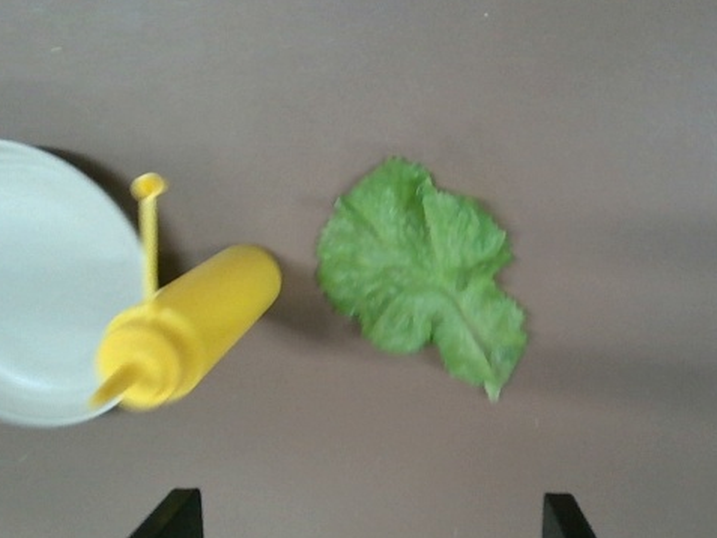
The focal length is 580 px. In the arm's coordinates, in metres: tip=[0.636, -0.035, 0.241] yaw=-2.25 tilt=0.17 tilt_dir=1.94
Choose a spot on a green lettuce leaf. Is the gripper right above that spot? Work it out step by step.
Green lettuce leaf: at (414, 254)
Spot straight below the gripper: (424, 298)
Offset right in the image: about -0.006 m
Offset up in the image: about 0.027 m
Image right, in the arm's axes = (cos(yaw), sin(yaw)) = (cos(-2.25), sin(-2.25)) = (-0.628, -0.778)
Image up, in the arm's axes = (-sin(yaw), cos(yaw)) = (0.778, -0.628)
Move = offset right * image right + offset up * image up = -0.006 * (-0.628, -0.778) + 0.027 * (0.778, -0.628) = (0.025, -0.012) m
Target = tip + move = (0.636, -0.035) + (0.025, -0.012) = (0.661, -0.047) m
Distance to move = sqrt(0.025^2 + (-0.012)^2) = 0.028 m
Lined up (within 0.02 m)? 0.028 >= 0.02, so no
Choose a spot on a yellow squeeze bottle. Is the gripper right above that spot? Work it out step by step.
Yellow squeeze bottle: at (163, 343)
Spot straight below the gripper: (424, 298)
Offset right in the image: about -0.105 m
Offset up in the image: about 0.014 m, ignoring height (the point only appears below the landing spot because of the viewpoint)
Image right, in the arm's axes = (cos(yaw), sin(yaw)) = (cos(-2.25), sin(-2.25)) = (-0.628, -0.778)
Image up, in the arm's axes = (-sin(yaw), cos(yaw)) = (0.778, -0.628)
Move = offset right * image right + offset up * image up = -0.105 * (-0.628, -0.778) + 0.014 * (0.778, -0.628) = (0.077, 0.073) m
Target = tip + move = (0.636, -0.035) + (0.077, 0.073) = (0.713, 0.038) m
Distance to move = sqrt(0.077^2 + 0.073^2) = 0.106 m
Lined up (within 0.02 m)? 0.106 >= 0.02, so no
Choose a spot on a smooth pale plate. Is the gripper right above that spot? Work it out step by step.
Smooth pale plate: at (36, 254)
Spot straight below the gripper: (424, 298)
Offset right in the image: about -0.268 m
Offset up in the image: about 0.024 m
Image right, in the arm's axes = (cos(yaw), sin(yaw)) = (cos(-2.25), sin(-2.25)) = (-0.628, -0.778)
Image up, in the arm's axes = (-sin(yaw), cos(yaw)) = (0.778, -0.628)
Move = offset right * image right + offset up * image up = -0.268 * (-0.628, -0.778) + 0.024 * (0.778, -0.628) = (0.187, 0.193) m
Target = tip + move = (0.636, -0.035) + (0.187, 0.193) = (0.823, 0.158) m
Distance to move = sqrt(0.187^2 + 0.193^2) = 0.269 m
Lined up (within 0.02 m)? 0.269 >= 0.02, so no
